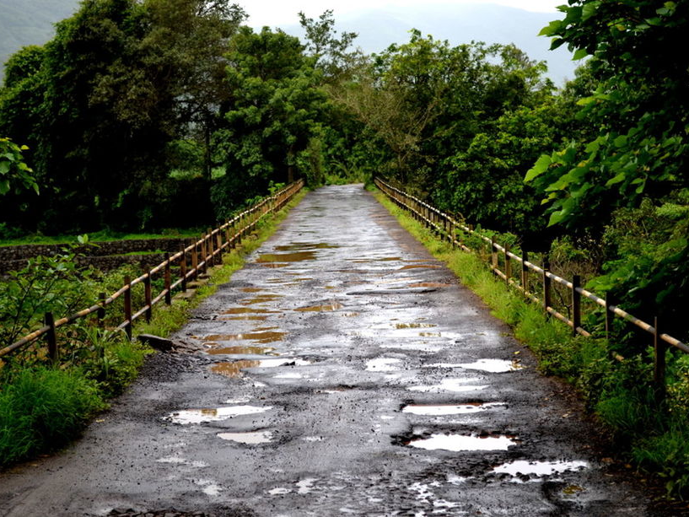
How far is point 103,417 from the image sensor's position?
24.7 ft

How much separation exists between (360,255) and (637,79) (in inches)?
575

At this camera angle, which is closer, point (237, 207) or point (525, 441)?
point (525, 441)

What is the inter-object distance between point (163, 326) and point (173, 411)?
12.5ft

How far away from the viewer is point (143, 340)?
1052 cm

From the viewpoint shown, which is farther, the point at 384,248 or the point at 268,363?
the point at 384,248

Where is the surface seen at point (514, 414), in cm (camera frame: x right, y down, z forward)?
(157, 144, 734)

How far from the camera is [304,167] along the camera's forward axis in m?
47.2

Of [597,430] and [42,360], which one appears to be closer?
[597,430]

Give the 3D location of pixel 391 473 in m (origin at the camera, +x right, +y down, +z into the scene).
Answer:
(0.35, 1.60, 5.88)

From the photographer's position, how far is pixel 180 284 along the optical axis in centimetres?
1541

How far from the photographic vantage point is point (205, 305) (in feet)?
45.8

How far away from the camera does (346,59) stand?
7145cm

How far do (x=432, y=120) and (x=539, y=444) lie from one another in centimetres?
3229

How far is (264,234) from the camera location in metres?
26.5

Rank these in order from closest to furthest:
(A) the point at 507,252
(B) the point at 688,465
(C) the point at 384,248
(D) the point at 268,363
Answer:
(B) the point at 688,465, (D) the point at 268,363, (A) the point at 507,252, (C) the point at 384,248

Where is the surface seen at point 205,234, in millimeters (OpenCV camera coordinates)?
(-3247, -551, 18439)

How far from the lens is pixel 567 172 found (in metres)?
5.88

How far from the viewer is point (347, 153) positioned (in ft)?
195

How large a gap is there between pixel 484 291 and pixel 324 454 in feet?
26.0

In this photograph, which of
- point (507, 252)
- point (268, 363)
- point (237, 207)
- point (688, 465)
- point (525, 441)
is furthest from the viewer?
point (237, 207)

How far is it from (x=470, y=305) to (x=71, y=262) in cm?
687

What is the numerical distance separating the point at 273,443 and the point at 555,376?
11.3 feet
